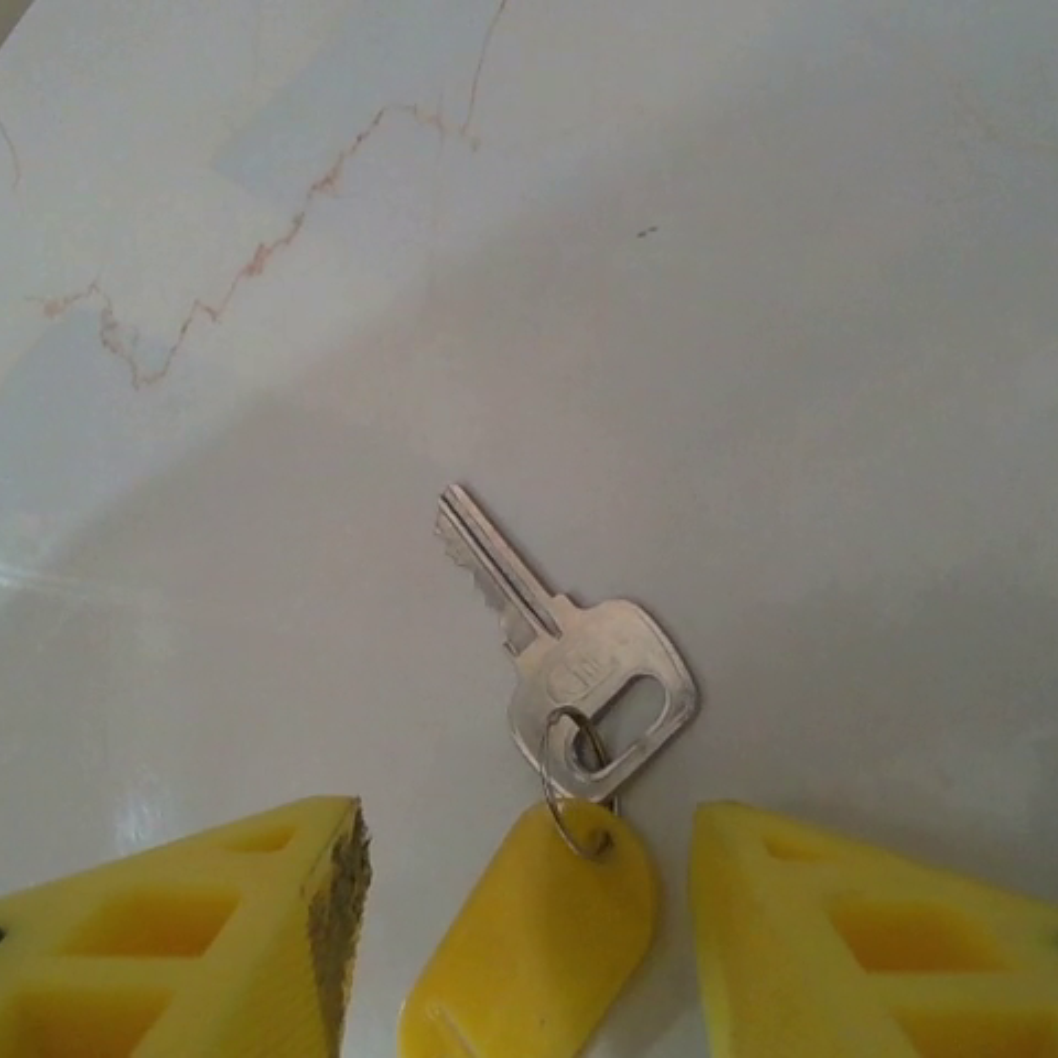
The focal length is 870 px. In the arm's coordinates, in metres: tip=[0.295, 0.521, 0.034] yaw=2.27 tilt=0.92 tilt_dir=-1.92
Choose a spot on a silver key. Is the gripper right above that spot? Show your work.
Silver key: at (576, 644)
Where the gripper would land: (596, 834)
Error right in the image ≈ -0.004 m
Error up in the image ≈ 0.023 m
Image right, in the arm's axes = (cos(yaw), sin(yaw)) = (cos(2.27), sin(2.27)) = (-0.644, 0.765)
Image up, in the arm's axes = (-sin(yaw), cos(yaw)) = (-0.765, -0.644)
Move = error right × image right + error up × image up = -0.004 × (-0.644, 0.765) + 0.023 × (-0.765, -0.644) = (-0.015, -0.018) m
Goal = tip + move = (0.295, 0.521) + (-0.015, -0.018) = (0.280, 0.503) m
Length of the move = √((-0.015)² + (-0.018)²) = 0.023 m
Lined up (within 0.02 m)? 0.023 ≥ 0.02, so no
